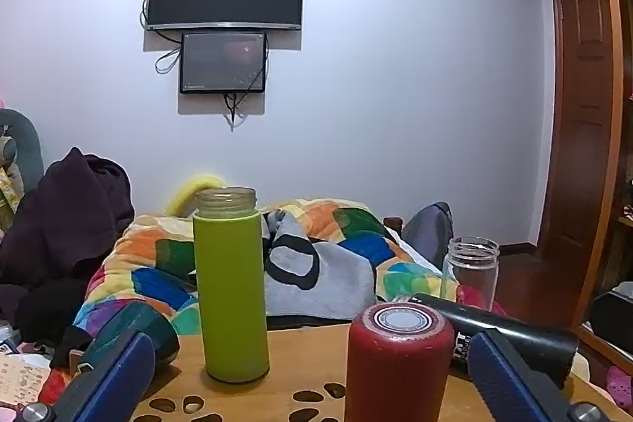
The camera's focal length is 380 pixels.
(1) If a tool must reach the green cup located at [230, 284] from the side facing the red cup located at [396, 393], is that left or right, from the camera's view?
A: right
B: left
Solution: A: right
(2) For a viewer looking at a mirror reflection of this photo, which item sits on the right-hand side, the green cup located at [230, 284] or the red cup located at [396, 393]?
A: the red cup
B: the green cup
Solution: B: the green cup
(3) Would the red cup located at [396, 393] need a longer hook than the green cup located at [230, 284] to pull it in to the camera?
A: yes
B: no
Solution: B: no
